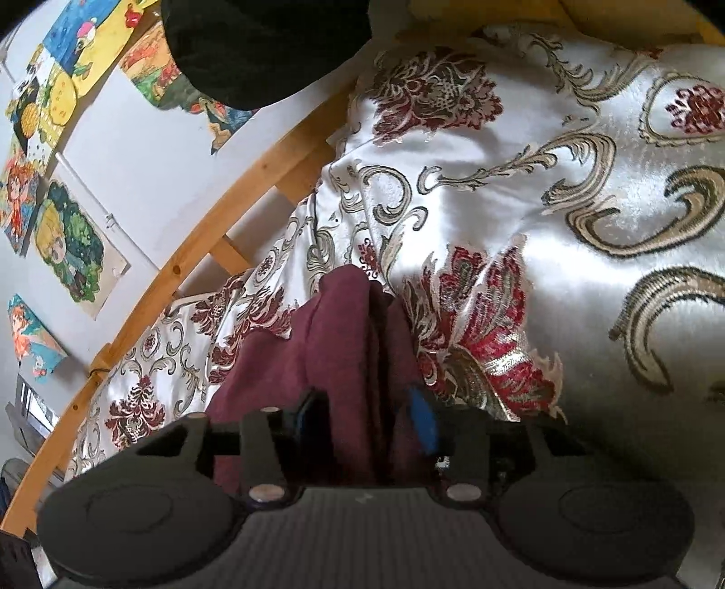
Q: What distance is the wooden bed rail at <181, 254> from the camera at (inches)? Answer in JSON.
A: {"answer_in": 23.8}
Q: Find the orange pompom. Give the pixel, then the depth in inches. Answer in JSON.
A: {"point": null, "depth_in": null}
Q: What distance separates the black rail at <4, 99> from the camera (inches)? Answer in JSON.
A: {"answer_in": null}
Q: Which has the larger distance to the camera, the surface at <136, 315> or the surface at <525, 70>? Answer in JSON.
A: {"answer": "surface at <136, 315>"}
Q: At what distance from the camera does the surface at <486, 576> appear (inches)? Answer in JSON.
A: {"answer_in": 1.4}
